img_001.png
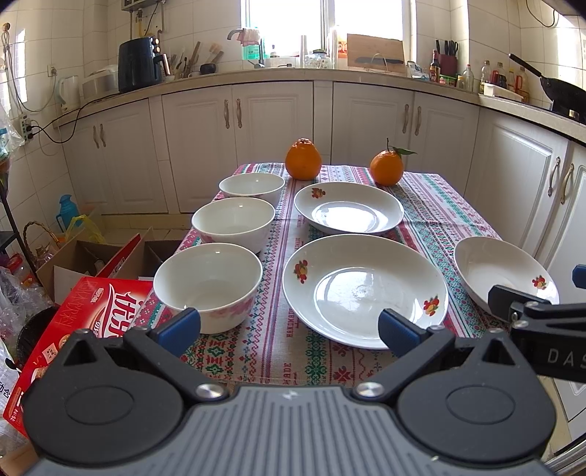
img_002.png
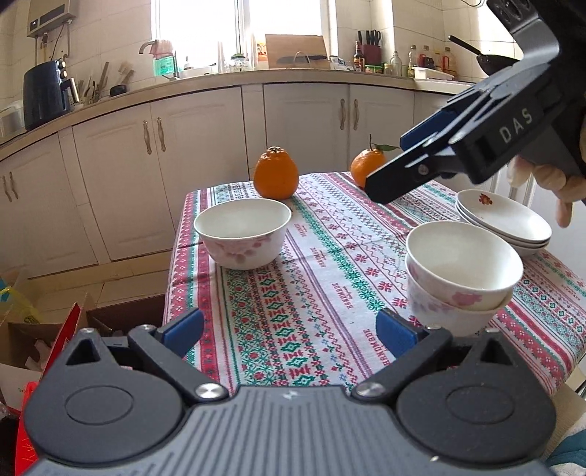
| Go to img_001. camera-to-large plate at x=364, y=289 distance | 0.304 meters. |
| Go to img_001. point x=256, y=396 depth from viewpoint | 0.054 meters. |
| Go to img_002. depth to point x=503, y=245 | 0.201 meters. |
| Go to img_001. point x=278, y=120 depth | 1.160 meters. |
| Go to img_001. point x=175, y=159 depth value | 1.291 meters. |
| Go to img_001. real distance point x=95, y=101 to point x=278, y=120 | 1.086 meters. |
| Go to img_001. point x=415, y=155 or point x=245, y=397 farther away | Point x=415, y=155. |
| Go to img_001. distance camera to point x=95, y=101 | 1.087 meters. |
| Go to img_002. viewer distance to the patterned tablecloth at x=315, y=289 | 0.279 meters. |
